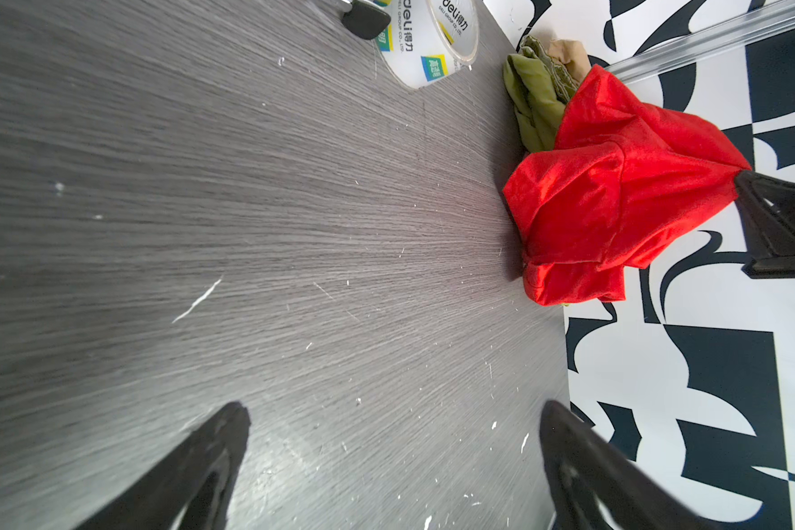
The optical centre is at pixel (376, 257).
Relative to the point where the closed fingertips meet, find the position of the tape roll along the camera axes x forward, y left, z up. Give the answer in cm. [12.2, -3.1, 19.1]
